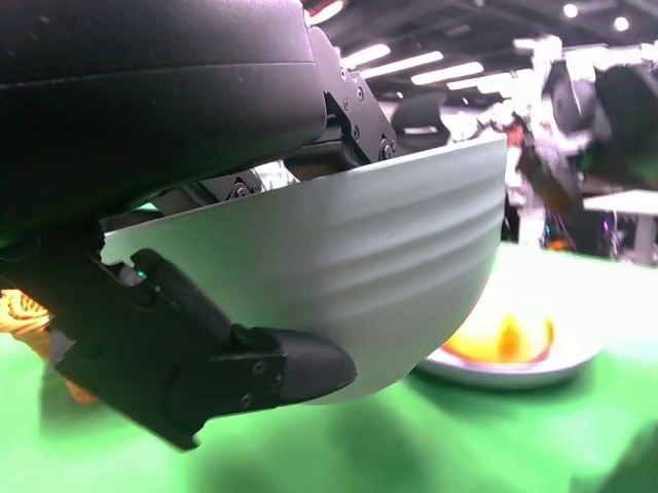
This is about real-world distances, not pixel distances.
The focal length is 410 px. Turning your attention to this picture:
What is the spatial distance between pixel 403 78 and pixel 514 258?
507.6 centimetres

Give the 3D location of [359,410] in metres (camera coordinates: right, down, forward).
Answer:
(0.017, 0.118, 0.291)

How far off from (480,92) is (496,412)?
5.293 metres

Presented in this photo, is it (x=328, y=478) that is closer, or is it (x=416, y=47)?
(x=328, y=478)

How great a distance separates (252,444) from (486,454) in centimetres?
14.8

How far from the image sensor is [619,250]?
2.711 m

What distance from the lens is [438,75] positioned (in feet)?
16.513

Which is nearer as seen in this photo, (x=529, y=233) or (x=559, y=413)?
(x=559, y=413)

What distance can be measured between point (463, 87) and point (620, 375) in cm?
524.0

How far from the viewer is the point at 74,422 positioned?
0.922 ft

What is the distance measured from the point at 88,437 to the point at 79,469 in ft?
0.099

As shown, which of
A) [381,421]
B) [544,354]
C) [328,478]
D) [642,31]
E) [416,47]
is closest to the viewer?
[328,478]

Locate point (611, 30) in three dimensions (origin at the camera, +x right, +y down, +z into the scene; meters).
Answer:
(2.928, -2.312, 4.235)

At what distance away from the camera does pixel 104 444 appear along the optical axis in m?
0.260

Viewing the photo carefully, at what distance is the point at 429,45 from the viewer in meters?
5.019

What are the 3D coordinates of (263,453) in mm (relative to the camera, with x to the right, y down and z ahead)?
(-45, 129, 251)

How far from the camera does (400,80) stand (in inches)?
205.49

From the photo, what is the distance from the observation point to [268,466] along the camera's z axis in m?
0.240

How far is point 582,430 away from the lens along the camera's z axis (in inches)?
10.43

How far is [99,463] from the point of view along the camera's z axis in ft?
0.800

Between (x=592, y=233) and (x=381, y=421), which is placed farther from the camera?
(x=592, y=233)

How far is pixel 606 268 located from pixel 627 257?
260.3cm

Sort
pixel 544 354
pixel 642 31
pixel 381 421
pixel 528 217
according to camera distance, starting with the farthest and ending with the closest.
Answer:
pixel 642 31 > pixel 528 217 > pixel 544 354 > pixel 381 421
